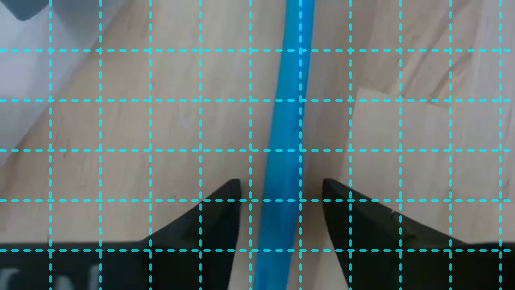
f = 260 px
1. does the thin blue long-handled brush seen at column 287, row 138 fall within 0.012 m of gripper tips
nope
